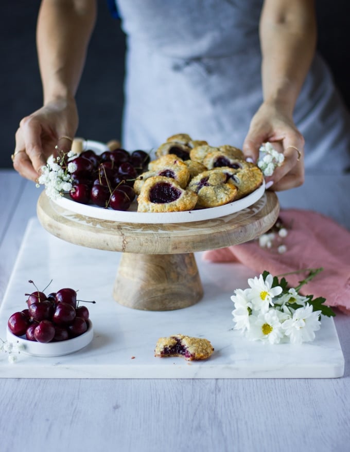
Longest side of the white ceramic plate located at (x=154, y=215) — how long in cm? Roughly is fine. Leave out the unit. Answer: 24
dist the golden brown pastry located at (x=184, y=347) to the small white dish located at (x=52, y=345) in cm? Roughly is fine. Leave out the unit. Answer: 15
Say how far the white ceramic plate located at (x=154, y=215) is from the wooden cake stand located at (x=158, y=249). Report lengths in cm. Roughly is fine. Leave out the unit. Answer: 4
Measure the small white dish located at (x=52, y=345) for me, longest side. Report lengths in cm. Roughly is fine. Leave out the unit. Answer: 9
